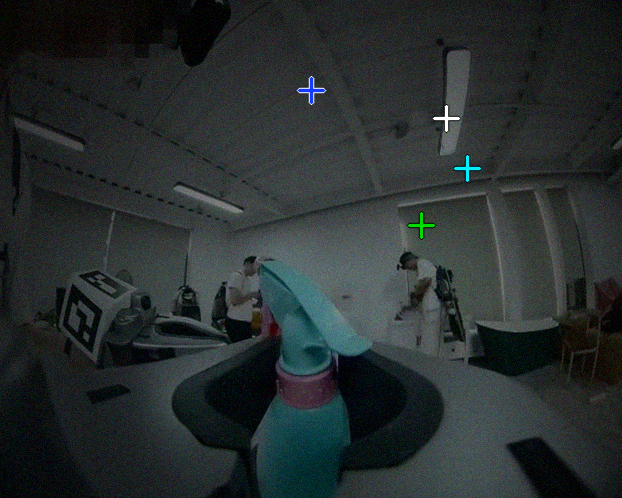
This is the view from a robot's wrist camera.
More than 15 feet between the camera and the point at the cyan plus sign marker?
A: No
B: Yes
A
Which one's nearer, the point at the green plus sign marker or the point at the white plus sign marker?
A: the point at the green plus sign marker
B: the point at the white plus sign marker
B
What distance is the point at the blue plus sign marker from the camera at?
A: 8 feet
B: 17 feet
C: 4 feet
C
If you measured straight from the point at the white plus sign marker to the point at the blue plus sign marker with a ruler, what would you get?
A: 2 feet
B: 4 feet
B
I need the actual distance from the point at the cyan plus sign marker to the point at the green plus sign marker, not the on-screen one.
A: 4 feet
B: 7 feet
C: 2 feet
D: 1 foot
A
